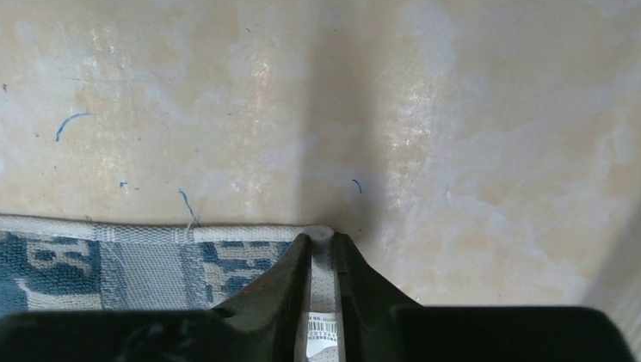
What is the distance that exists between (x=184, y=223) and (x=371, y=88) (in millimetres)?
90

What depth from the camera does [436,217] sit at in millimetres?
144

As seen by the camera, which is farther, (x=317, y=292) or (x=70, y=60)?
(x=317, y=292)

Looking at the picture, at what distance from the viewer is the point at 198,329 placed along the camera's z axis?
33 mm

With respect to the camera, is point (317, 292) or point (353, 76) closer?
point (353, 76)

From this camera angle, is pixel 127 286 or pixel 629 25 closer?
pixel 629 25

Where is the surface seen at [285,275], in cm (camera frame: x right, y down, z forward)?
(-0.9, 2.5, 9.7)

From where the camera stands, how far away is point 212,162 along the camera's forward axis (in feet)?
0.459

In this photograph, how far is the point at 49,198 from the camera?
149 millimetres

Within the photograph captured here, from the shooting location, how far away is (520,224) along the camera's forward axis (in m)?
0.144

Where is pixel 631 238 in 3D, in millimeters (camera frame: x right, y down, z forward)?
(125, 23, 143)

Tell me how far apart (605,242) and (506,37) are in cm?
9.4

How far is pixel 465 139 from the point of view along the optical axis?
5.19 inches

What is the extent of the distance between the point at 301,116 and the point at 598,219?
4.83 inches

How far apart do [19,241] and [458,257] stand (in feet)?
0.594

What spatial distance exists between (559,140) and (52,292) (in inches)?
8.46

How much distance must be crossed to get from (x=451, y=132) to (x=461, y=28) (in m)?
0.034

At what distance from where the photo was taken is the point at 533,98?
0.125 metres

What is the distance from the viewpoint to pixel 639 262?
14.7 cm

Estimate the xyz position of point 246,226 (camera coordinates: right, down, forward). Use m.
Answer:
(-0.029, 0.018, 0.150)

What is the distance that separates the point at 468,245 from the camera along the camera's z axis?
0.148 meters
